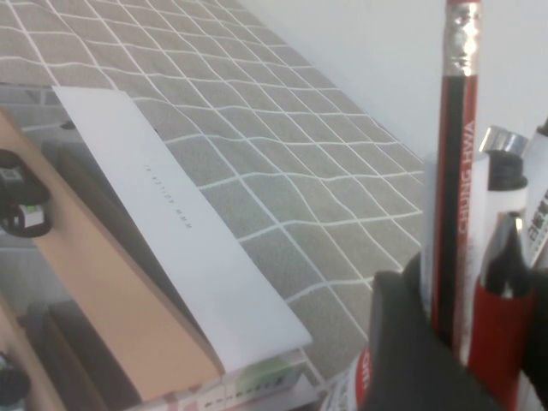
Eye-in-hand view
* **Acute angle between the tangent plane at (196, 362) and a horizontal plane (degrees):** 1
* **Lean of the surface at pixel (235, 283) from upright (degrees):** 88
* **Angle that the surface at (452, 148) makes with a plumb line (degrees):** 1
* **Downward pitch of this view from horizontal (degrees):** 31
